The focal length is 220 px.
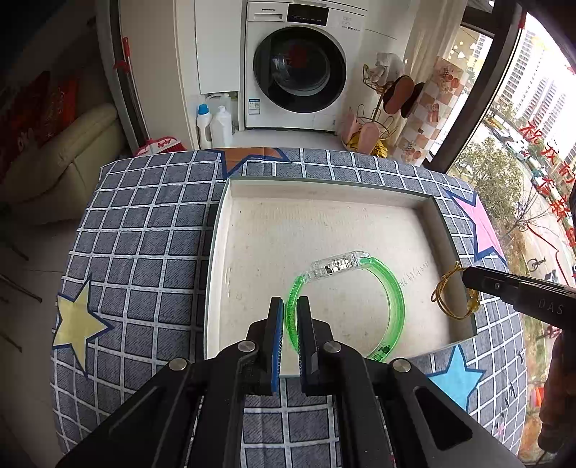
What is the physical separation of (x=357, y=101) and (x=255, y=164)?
1.20 meters

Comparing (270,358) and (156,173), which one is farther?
(156,173)

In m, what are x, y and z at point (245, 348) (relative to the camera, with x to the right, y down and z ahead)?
(-0.016, 0.036, 0.072)

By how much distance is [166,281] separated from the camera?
0.710 feet

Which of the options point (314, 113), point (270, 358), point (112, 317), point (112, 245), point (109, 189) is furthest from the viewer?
point (314, 113)

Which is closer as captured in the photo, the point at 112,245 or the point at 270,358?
the point at 270,358

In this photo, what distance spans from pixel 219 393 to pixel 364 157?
38.0 cm

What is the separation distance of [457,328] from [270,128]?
4.711ft

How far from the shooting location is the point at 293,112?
1.17 m

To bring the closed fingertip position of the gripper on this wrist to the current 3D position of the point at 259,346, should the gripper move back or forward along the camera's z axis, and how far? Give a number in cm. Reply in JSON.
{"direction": "back", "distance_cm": 5.4}

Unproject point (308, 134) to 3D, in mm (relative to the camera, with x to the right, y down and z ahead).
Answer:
(117, -722, 1308)

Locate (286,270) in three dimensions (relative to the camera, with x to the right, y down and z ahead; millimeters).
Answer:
(-4, 25, 234)

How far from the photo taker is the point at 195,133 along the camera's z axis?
1019 mm

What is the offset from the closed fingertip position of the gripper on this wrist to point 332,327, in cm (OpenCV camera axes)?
(4.2, 4.6, 7.7)

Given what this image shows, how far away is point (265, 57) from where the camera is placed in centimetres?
82.6

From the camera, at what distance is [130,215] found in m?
0.25

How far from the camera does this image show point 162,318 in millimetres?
194

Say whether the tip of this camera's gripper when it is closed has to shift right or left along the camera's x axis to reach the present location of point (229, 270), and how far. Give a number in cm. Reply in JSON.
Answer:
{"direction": "left", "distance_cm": 6.5}

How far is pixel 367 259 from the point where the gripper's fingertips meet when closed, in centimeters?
5.8

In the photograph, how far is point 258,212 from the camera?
10.62 inches

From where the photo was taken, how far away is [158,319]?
0.633ft

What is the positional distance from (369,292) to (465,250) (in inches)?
8.25

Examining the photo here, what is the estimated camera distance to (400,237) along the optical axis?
27.1cm

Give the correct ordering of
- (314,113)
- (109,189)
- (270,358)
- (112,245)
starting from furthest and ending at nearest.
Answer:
(314,113) > (109,189) > (112,245) > (270,358)

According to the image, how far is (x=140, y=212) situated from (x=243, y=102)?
3.845 feet

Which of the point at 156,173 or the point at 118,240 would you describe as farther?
the point at 156,173

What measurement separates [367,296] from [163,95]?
107.1 centimetres
